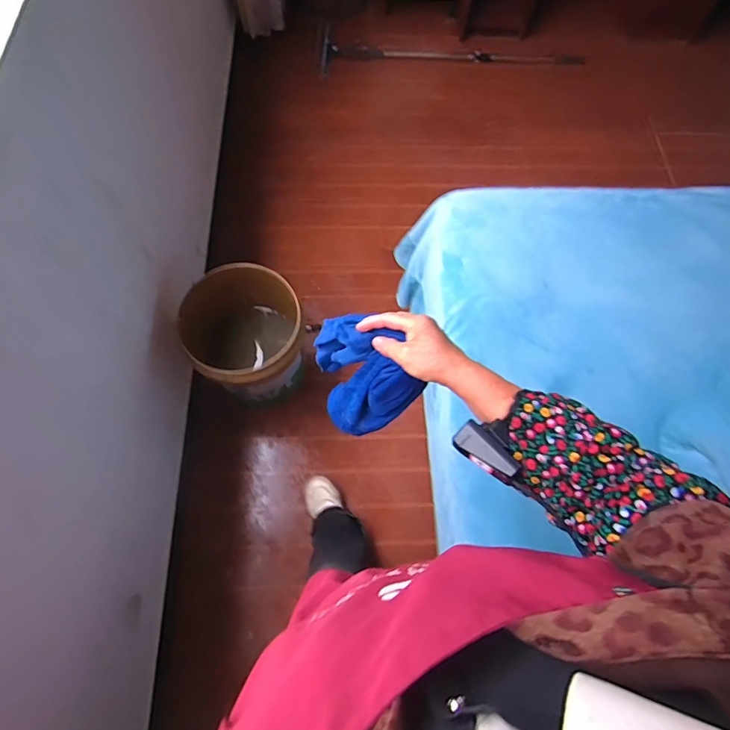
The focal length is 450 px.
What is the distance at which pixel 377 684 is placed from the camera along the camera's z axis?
222 millimetres

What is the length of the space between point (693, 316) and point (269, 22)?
203.1 cm

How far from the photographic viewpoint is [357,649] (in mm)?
257

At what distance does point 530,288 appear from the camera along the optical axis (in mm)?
1012

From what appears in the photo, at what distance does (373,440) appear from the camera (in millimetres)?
1347

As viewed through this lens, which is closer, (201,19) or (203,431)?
(203,431)

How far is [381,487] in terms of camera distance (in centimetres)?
132.3

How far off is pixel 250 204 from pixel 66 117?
35.92 inches

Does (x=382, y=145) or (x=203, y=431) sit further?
(x=382, y=145)

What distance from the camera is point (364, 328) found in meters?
0.541

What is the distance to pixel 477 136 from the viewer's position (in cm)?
181.8

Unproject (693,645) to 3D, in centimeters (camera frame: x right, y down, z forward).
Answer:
(13.3, 11.3, 18.1)

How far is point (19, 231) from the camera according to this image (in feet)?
2.174

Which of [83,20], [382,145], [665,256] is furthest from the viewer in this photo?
[382,145]

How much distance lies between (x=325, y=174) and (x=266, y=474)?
1189 millimetres

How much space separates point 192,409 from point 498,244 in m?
0.988

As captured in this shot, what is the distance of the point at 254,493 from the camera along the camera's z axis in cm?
135.5

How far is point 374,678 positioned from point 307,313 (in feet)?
4.530

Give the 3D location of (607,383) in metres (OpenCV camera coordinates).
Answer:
(0.495, 0.037, 0.915)

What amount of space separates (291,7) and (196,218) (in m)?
1.244

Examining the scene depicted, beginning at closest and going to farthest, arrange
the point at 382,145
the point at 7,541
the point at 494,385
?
the point at 494,385, the point at 7,541, the point at 382,145

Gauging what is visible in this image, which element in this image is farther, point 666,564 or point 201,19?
point 201,19

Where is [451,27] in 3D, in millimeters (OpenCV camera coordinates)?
(415, -1625, 2156)
